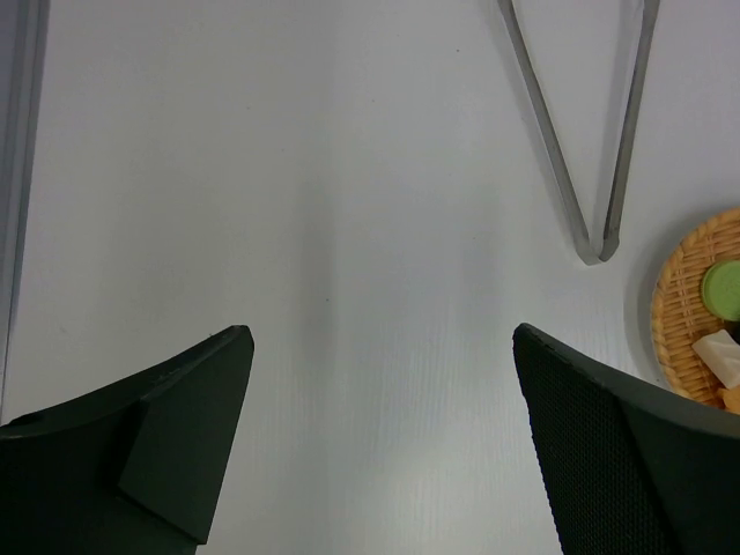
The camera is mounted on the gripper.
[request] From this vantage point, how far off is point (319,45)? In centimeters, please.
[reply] Estimated at 38.5 centimeters.
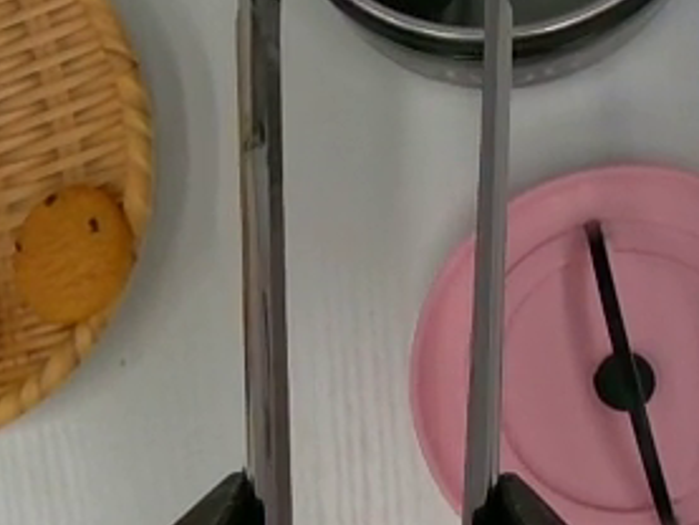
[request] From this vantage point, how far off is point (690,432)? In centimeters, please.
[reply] Estimated at 27.1 centimeters.
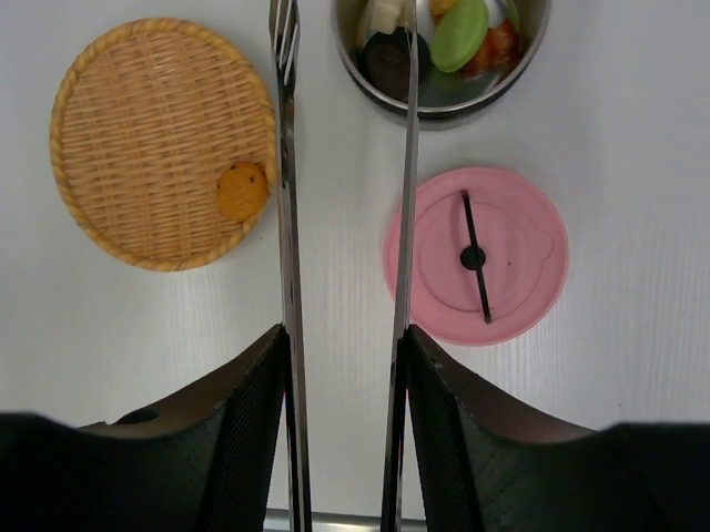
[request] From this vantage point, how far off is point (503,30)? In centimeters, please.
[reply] Estimated at 26.8 centimeters.
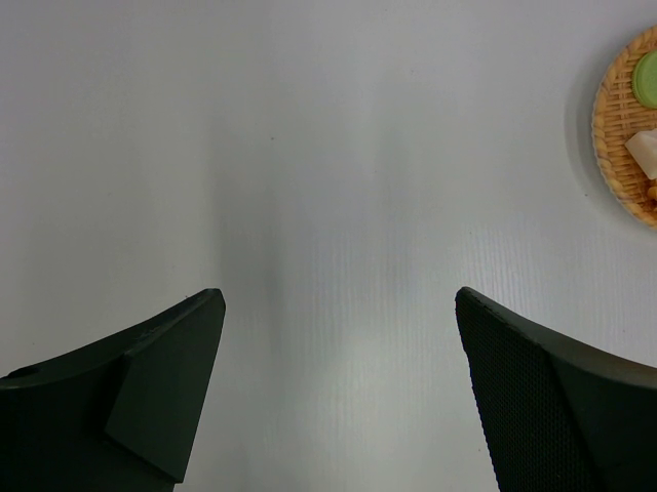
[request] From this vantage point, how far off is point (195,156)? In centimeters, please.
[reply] Estimated at 31.6 centimeters.
